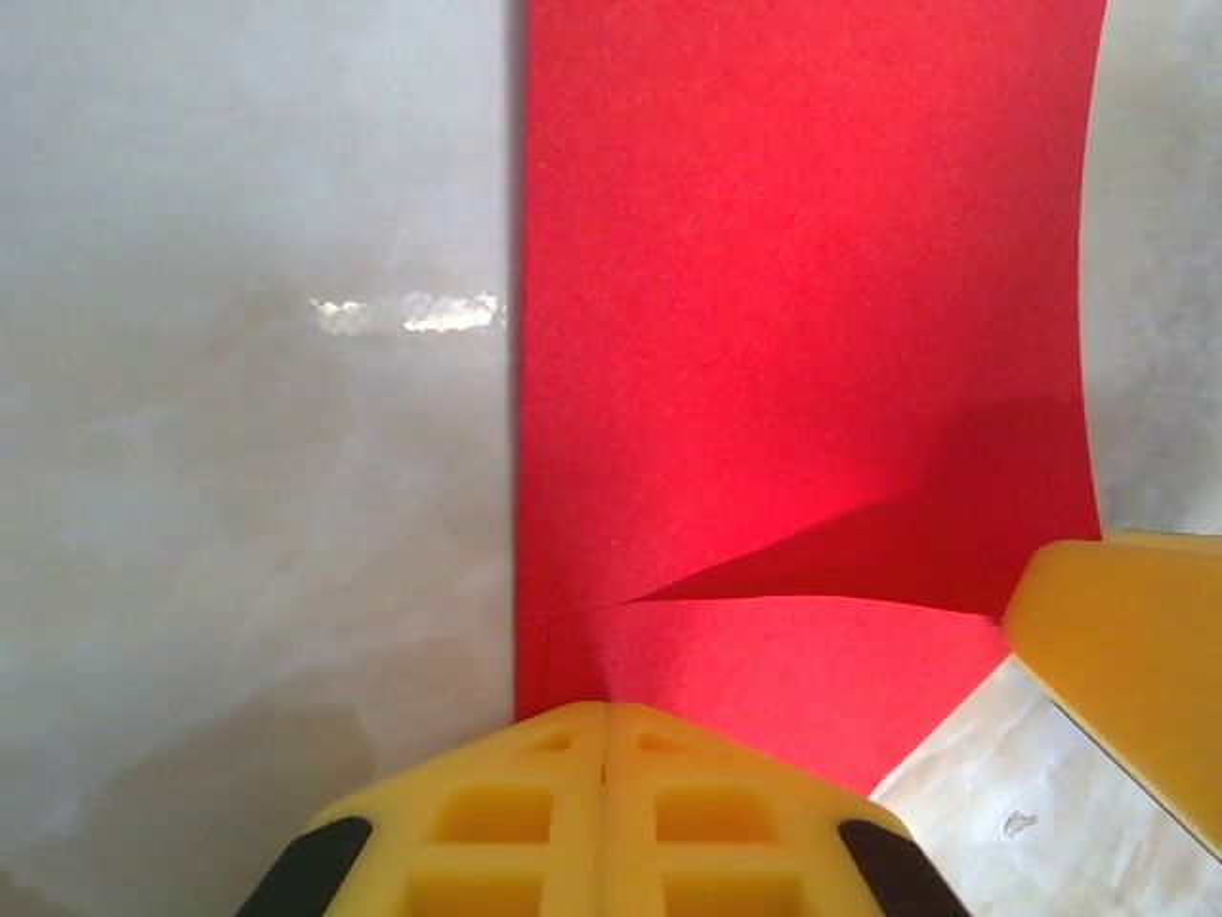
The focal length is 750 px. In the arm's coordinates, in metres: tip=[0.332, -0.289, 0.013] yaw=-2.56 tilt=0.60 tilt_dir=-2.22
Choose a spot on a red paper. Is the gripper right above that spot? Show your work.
Red paper: pixel (804, 383)
Spot straight below the gripper: (599, 734)
Offset right in the picture ≈ 0.031 m
Offset up in the picture ≈ 0.043 m
Picture right, in the arm's axes = (cos(yaw), sin(yaw)) = (cos(-2.56), sin(-2.56)) = (-0.836, -0.549)
Picture up, in the arm's axes = (-sin(yaw), cos(yaw)) = (0.549, -0.836)
Move = offset right × picture right + offset up × picture up = 0.031 × (-0.836, -0.549) + 0.043 × (0.549, -0.836) = (-0.002, -0.053) m
Goal = tip + move = (0.332, -0.289) + (-0.002, -0.053) = (0.330, -0.342) m
Length of the move = √((-0.002)² + (-0.053)²) = 0.053 m
Lined up (within 0.02 m)? 0.053 ≥ 0.02, so no
